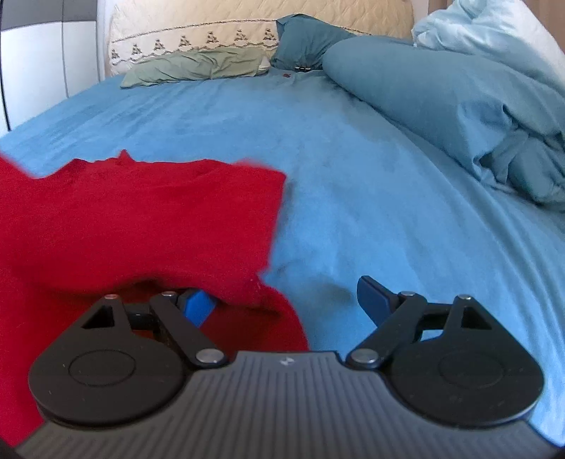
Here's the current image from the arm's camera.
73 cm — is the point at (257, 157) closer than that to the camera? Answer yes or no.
yes
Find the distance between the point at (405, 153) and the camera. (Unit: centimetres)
The camera is 30.9 cm from the point at (405, 153).
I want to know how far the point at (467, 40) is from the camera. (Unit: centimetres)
Roughly 29.4 cm from the viewpoint.
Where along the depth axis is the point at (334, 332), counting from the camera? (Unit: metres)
0.128 m or so.
